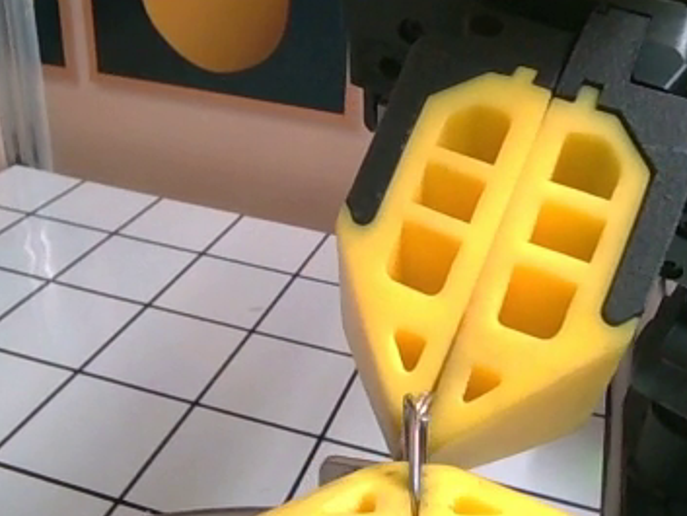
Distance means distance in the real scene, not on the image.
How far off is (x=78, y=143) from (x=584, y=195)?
930 mm

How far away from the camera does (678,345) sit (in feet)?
1.480

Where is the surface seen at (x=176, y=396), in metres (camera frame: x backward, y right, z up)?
(-0.592, -0.124, -0.103)

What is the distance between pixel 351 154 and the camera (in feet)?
2.803

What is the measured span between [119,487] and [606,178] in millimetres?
460

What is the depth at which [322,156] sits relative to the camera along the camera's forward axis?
866 millimetres

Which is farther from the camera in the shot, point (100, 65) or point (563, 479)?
point (100, 65)

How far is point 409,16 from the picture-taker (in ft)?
0.511

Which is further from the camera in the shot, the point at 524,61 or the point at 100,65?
the point at 100,65

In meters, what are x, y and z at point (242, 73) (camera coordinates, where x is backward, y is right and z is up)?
(-0.854, -0.111, 0.205)

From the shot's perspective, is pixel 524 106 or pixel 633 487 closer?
pixel 524 106

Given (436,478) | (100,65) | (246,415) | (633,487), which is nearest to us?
(436,478)

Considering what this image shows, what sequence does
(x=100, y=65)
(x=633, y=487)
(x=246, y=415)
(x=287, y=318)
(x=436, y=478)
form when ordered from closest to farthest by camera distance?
(x=436, y=478)
(x=633, y=487)
(x=246, y=415)
(x=287, y=318)
(x=100, y=65)

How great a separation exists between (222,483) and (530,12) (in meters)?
0.441

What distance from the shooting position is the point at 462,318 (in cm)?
12.1

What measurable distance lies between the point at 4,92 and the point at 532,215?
3.097 ft

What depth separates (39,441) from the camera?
1.794 ft

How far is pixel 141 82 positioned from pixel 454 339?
2.786 ft

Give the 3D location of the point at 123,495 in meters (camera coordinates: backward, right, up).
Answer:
(-0.509, -0.140, -0.151)

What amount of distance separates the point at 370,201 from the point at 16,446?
1.606 feet

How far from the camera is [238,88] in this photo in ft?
2.835

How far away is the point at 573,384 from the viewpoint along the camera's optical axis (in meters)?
0.119

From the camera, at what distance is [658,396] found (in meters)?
0.466
